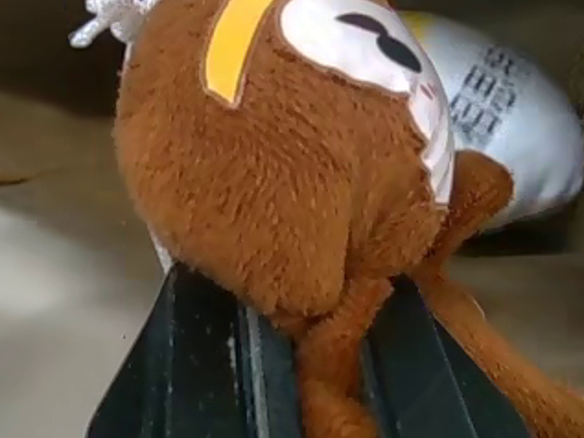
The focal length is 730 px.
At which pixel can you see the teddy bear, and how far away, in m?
[269, 155], 0.074 m

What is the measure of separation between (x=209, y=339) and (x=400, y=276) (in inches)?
0.89

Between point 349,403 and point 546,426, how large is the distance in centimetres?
2.6

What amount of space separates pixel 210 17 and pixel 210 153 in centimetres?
2.2

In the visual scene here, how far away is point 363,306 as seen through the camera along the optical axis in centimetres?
7.2

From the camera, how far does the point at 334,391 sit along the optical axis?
67 millimetres

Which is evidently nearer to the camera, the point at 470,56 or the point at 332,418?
the point at 332,418

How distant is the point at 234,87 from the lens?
7.8 cm

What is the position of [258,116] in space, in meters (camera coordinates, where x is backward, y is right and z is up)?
(-0.076, -0.004, 0.011)

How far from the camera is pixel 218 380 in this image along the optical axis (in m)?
0.063

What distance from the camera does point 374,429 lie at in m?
0.063

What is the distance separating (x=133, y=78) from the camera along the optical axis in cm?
8.9

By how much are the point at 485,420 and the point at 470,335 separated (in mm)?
21

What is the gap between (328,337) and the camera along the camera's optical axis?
0.069 m

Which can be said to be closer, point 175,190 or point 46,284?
point 175,190

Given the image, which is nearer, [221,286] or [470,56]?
[221,286]

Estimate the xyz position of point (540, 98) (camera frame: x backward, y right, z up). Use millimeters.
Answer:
(-158, 52, 26)

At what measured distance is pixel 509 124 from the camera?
154mm
